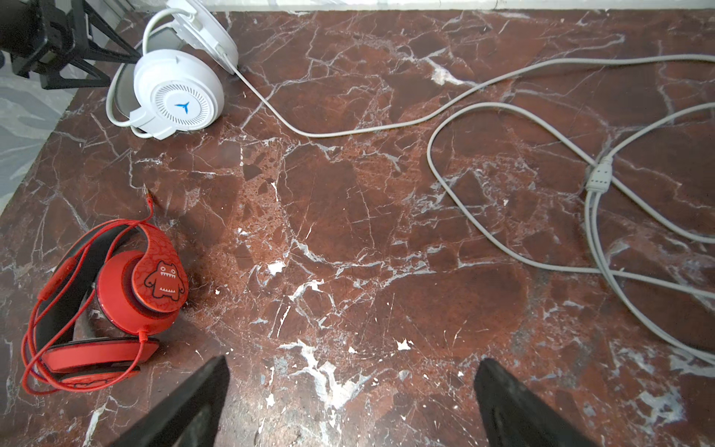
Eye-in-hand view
* **which nearer the red headphones near (128, 287) or the surface at (56, 60):** red headphones near (128, 287)
* **the surface at (516, 237) camera distance (cm):** 24.1
* **further back: the surface at (329, 376) or the surface at (210, 176):** surface at (210, 176)
* **the red headphones near (128, 287) to the surface at (210, 176) dist (cm):** 16.4
* **the surface at (391, 321) distance from lens (cm):** 24.6
